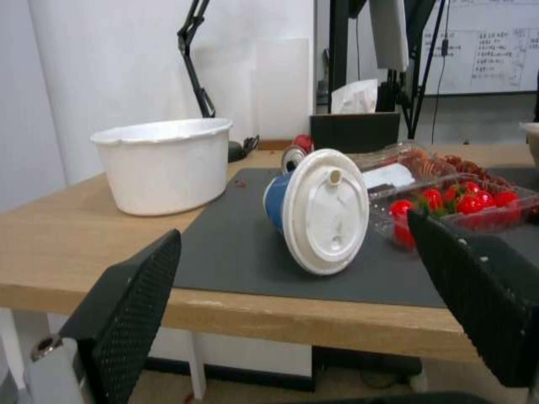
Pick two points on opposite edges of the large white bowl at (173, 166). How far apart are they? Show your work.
Actual span ≈ 18.1 cm
Opposite edges: (106, 173), (227, 162)
Span in the image = √((227 - 106)² + (173 - 162)²) = 121 px
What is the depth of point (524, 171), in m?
0.53
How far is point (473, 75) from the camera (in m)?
2.28
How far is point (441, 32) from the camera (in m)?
2.25
